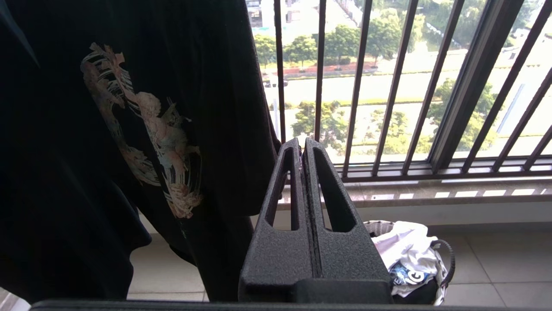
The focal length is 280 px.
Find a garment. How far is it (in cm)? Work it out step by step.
Location: (403, 245)
Edge pixels: (398, 221), (421, 286)
Apparent size = √((421 − 398)² + (286 − 221)²) = 69 px
Physical size ≈ 21.2 cm
Depth = focal length × physical size ÷ apparent size = 280 × 21.2 ÷ 69 = 86.0 cm
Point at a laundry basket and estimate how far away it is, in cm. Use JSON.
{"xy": [378, 227], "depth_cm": 101.0}
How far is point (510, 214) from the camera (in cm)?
121.3
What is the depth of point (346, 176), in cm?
118.3
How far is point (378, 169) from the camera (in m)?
1.208
